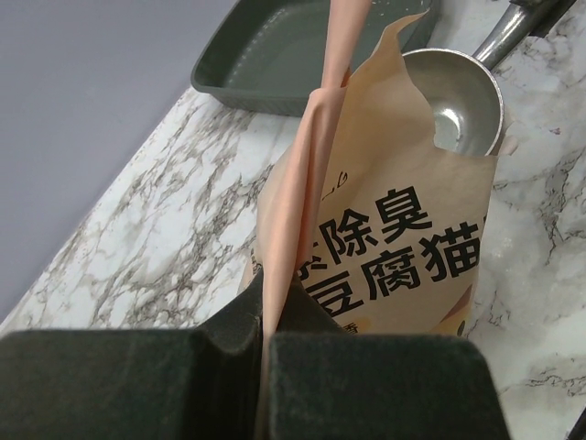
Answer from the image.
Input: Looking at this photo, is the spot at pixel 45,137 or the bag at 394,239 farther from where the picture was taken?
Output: the spot at pixel 45,137
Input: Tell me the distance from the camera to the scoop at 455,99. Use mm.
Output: 197 mm
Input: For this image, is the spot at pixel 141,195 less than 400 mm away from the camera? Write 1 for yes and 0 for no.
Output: 0
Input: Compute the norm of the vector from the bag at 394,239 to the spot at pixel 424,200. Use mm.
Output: 22 mm
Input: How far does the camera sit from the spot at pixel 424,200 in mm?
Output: 163 mm
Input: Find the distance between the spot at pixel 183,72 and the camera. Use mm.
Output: 683 mm
